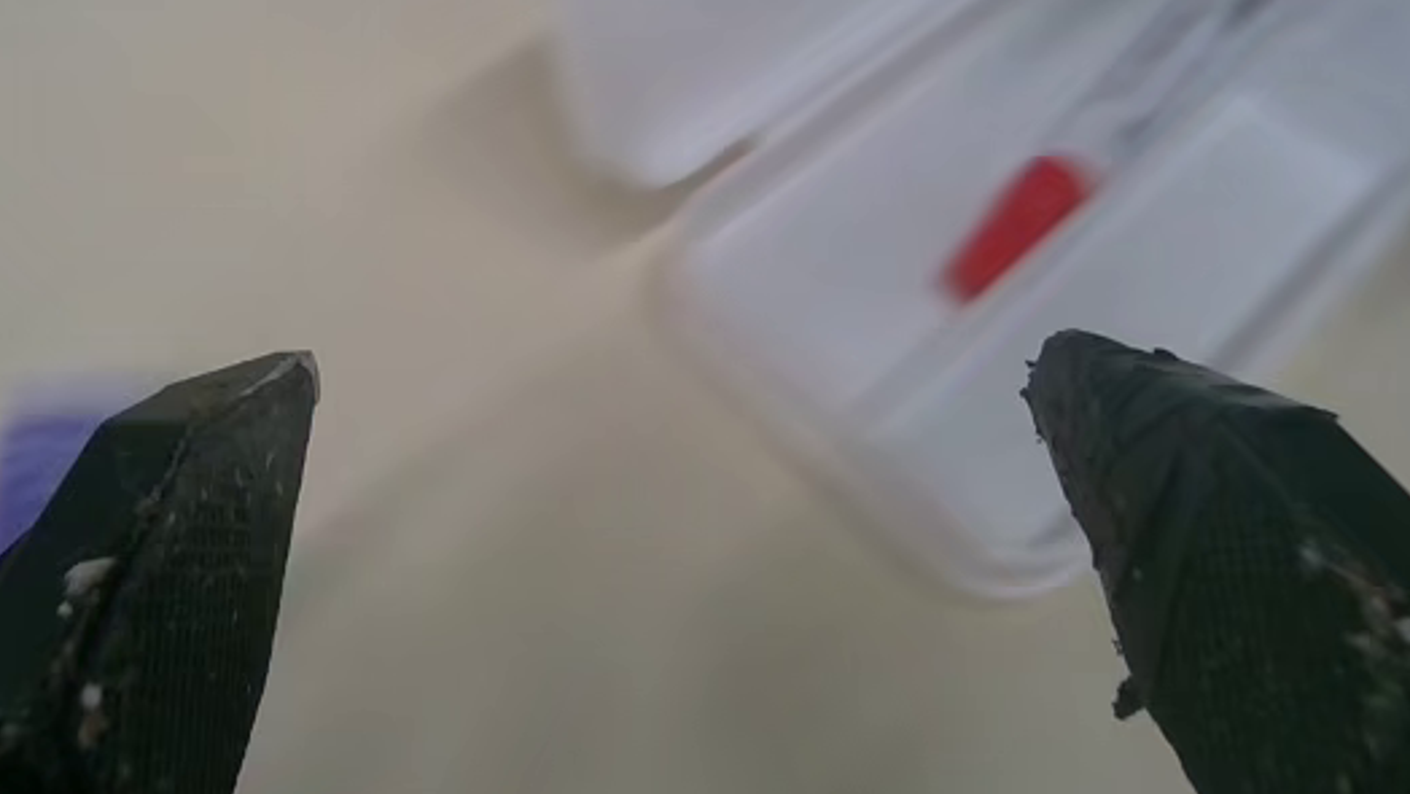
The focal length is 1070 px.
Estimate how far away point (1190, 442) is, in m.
0.077
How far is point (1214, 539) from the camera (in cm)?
7.4
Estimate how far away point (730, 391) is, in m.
0.194
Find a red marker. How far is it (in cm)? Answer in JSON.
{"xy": [1166, 71], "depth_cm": 23.0}
